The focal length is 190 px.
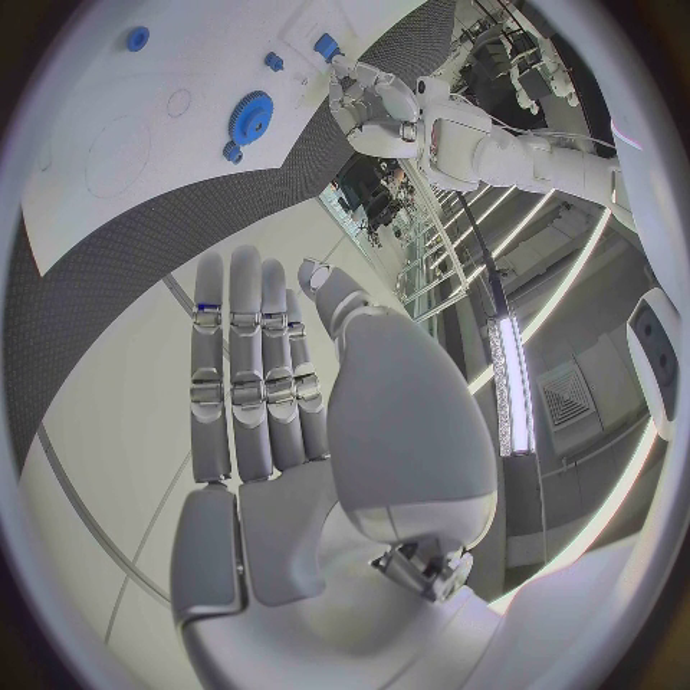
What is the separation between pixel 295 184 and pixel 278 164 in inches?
6.07

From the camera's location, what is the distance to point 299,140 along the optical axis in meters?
0.272

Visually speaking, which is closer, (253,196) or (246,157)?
(246,157)

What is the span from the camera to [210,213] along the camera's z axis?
0.775ft

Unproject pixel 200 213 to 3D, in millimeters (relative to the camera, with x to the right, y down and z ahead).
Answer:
(-198, -152, 215)

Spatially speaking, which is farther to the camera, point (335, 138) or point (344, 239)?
point (344, 239)

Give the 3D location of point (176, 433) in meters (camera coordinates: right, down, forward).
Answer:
(-0.826, 0.359, 0.754)

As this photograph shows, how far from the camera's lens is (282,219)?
3.871 feet

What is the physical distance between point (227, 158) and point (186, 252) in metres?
0.151

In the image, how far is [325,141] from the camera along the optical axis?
0.347 meters

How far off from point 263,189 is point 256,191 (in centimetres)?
2.1

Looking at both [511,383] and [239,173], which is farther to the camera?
[511,383]

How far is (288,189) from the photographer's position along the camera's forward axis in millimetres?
411

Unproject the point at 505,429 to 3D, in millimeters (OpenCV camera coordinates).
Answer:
(507, 203, 442)

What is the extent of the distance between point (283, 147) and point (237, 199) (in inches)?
4.12

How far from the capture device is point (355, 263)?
1383mm

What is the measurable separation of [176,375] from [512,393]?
1.445 m

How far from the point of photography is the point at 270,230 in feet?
3.759

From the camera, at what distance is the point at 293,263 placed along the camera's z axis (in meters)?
1.193

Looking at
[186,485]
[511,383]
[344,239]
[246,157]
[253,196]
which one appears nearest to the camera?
[246,157]

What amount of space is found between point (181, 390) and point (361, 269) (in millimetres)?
1320

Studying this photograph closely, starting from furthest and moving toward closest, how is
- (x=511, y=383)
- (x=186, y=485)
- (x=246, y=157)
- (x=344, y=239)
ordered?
(x=344, y=239), (x=186, y=485), (x=511, y=383), (x=246, y=157)

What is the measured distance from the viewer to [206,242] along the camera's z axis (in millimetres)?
282
